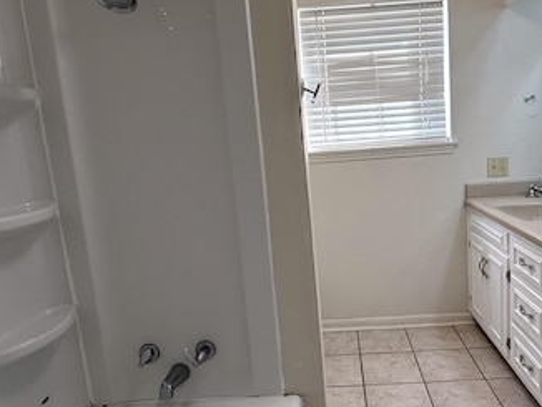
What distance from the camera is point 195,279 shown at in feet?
4.79

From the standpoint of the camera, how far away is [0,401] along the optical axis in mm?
1231

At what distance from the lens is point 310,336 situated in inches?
57.5

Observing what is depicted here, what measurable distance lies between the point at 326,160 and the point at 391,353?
49.9 inches

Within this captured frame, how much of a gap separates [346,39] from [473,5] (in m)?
0.80

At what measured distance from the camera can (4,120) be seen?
1314 mm

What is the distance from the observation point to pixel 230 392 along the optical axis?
1.51m

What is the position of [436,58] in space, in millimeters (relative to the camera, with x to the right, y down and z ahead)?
(1062, -920, 2535)

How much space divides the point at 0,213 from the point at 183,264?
1.71 ft

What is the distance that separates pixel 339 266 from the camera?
2.81m

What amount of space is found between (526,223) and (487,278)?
603 mm

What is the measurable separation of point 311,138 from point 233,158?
4.71ft

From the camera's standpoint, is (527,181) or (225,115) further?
(527,181)

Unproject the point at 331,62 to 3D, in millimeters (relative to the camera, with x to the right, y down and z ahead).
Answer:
(403, -899, 2625)

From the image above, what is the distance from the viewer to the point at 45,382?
4.57 feet

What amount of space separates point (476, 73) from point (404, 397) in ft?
6.38

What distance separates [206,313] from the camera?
1476mm

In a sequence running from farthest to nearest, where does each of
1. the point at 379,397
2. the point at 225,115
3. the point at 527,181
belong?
the point at 527,181 → the point at 379,397 → the point at 225,115

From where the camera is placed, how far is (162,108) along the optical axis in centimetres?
138

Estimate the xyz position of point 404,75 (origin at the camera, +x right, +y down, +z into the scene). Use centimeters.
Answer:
(87, -82, 257)

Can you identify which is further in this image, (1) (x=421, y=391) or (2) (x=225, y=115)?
(1) (x=421, y=391)

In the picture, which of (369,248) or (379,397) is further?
(369,248)

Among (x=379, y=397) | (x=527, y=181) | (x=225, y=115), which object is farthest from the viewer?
(x=527, y=181)
